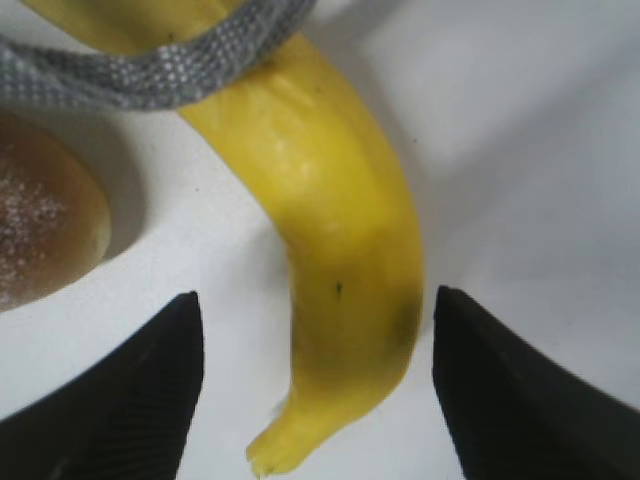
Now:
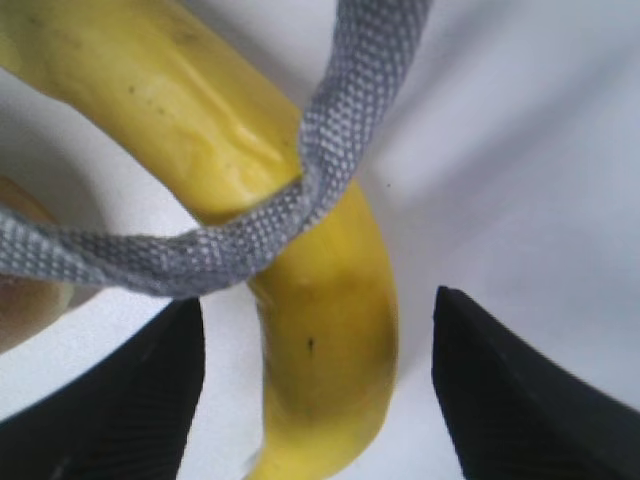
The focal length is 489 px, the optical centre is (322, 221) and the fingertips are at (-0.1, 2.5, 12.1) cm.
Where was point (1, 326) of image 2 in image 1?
[45, 268]
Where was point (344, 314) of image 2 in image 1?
[371, 260]
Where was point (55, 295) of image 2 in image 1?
[93, 242]
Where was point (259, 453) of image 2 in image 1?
[286, 399]
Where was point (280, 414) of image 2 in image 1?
[308, 358]
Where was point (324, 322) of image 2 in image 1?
[352, 267]
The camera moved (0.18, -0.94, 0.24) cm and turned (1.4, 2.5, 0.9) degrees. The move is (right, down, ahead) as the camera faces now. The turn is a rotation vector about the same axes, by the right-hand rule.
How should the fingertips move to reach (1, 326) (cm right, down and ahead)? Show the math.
Same point in image 1: (45, 268)
Lens distortion: small
Without the rotation = (45, 268) rotated by (-1.4, -2.5, -0.9) degrees = (16, 286)
Disparity in y = 286 - 326 = -40 px
Pixels from centre = 286 - 221 = 65 px
Depth = (focal length * move down - pixels from centre * move ahead) / disparity = (489 * (-0.94) - 65 * 0.24) / (-40) = (-459.66 - 15.6) / (-40) = -475.26 / (-40) = 11.9 cm
Right of the camera = (x - centre x) * depth / focal length = (1 - 322) * 11.9 / 489 = -7.8 cm
Down from the camera = (y - centre y) * depth / focal length = (326 - 221) * 11.9 / 489 = 2.6 cm
Offset = (right, down, depth) - fingertips = (-7.8, 2.6, 11.9) - (-0.1, 2.5, 12.1) = (-7.7, 0.1, -0.2) cm
Would closing now pinch that exact spot? no
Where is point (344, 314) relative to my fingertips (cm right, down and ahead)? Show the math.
Same point in image 1: (371, 260)
Lens distortion: small
Without the rotation = (371, 260) rotated by (-1.4, -2.5, -0.9) degrees = (350, 271)
Disparity in y = 271 - 314 = -43 px
Pixels from centre = 271 - 221 = 50 px
Depth = (focal length * move down - pixels from centre * move ahead) / disparity = (489 * (-0.94) - 50 * 0.24) / (-43) = (-459.66 - 12) / (-43) = -471.66 / (-43) = 11.0 cm
Right of the camera = (x - centre x) * depth / focal length = (344 - 322) * 11.0 / 489 = 0.5 cm
Down from the camera = (y - centre y) * depth / focal length = (314 - 221) * 11.0 / 489 = 2.1 cm
Offset = (right, down, depth) - fingertips = (0.5, 2.1, 11.0) - (-0.1, 2.5, 12.1) = (0.6, -0.4, -1.1) cm
Would closing now pinch that exact spot? yes
